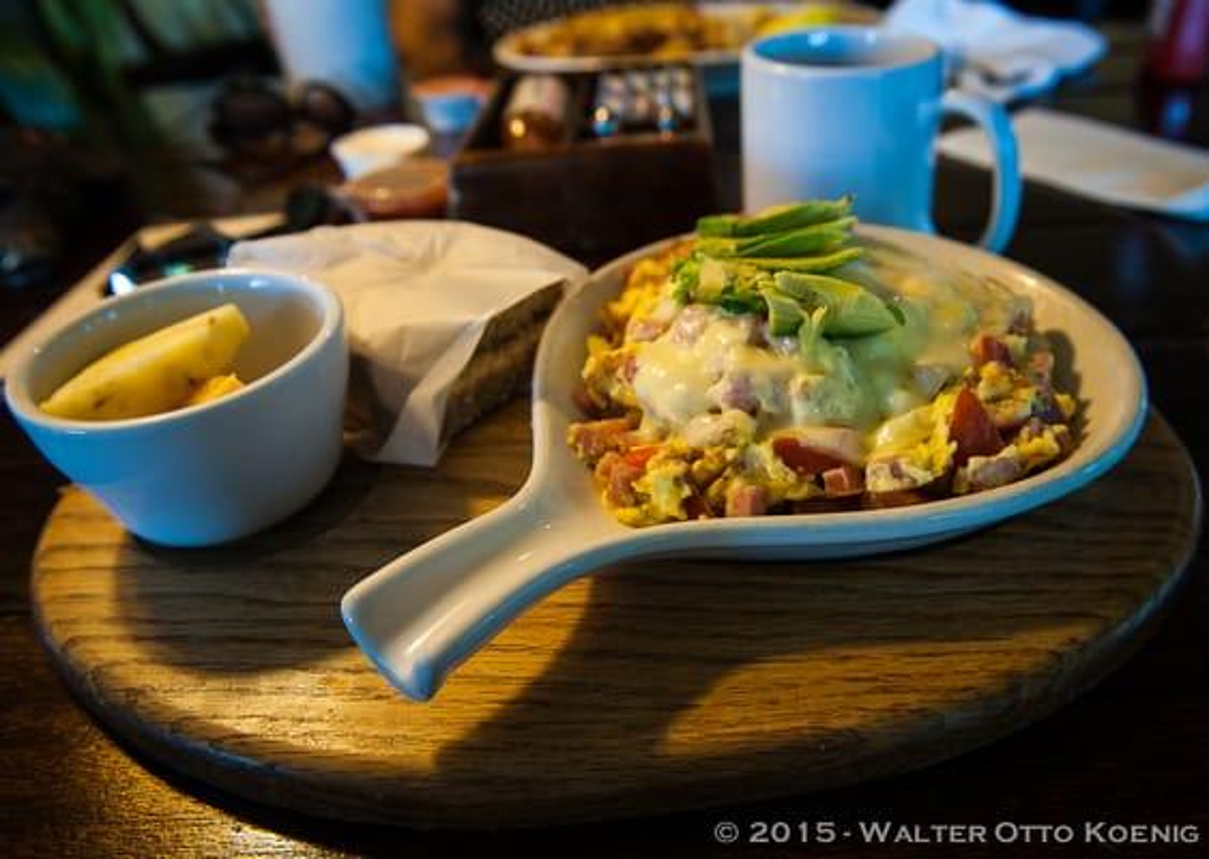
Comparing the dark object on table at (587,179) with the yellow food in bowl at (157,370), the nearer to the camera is the yellow food in bowl.
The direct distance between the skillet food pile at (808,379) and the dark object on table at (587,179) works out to 23.5 centimeters.
